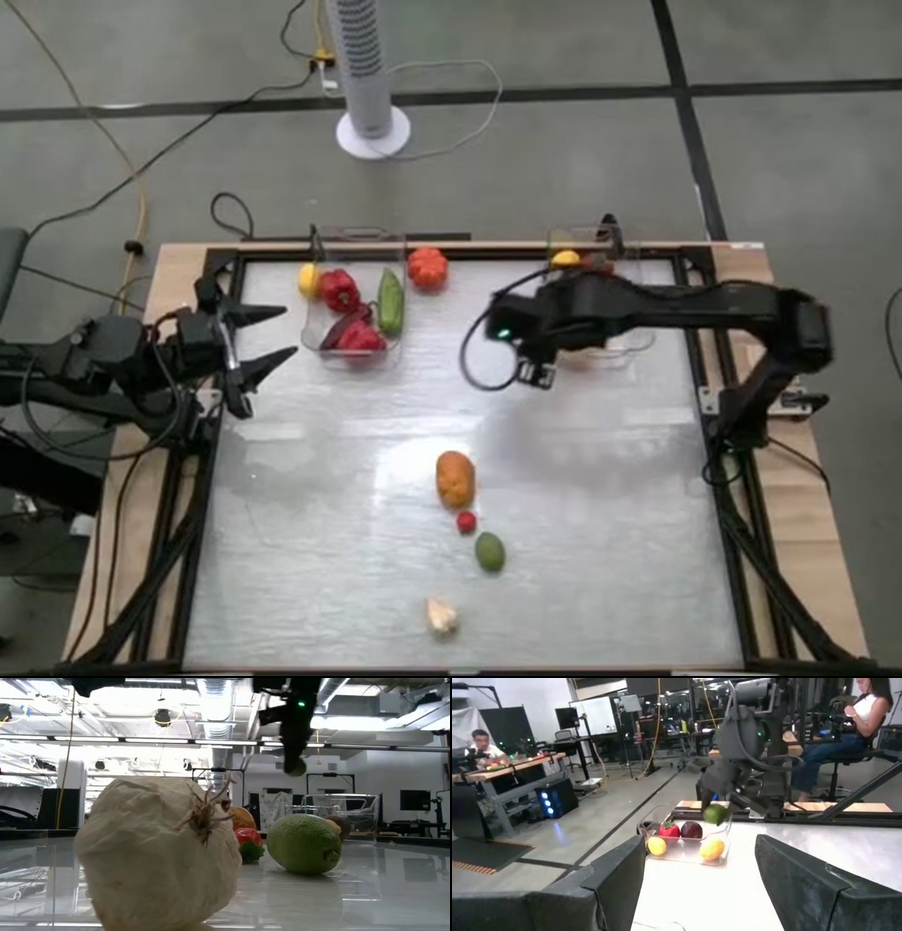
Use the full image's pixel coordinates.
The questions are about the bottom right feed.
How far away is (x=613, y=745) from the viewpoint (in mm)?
5068

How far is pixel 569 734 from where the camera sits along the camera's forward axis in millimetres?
3732

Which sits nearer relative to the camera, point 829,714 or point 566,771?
point 829,714

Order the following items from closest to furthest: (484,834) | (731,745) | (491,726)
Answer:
(731,745)
(484,834)
(491,726)

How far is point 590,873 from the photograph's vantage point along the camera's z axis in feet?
0.22

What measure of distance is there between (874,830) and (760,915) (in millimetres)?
480

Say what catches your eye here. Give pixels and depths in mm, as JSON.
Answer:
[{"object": "seated person", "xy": [867, 713], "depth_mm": 1957}, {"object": "table", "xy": [747, 871], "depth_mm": 570}]

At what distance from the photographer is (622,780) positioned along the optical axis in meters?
4.72

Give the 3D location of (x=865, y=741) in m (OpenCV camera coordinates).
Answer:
(1.652, -0.577, 1.994)

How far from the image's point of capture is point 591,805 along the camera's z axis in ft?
11.73

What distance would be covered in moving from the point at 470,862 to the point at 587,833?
121.7 centimetres

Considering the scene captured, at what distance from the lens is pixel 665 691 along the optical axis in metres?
4.37

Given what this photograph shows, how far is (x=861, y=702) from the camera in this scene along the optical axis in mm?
2032

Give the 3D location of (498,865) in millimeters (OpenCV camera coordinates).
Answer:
(-1860, 605, 2319)

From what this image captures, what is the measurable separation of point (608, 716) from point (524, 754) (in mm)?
1887

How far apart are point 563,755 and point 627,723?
1.61 meters

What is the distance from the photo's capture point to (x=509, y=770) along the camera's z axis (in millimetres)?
2719

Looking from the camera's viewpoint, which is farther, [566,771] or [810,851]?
[566,771]
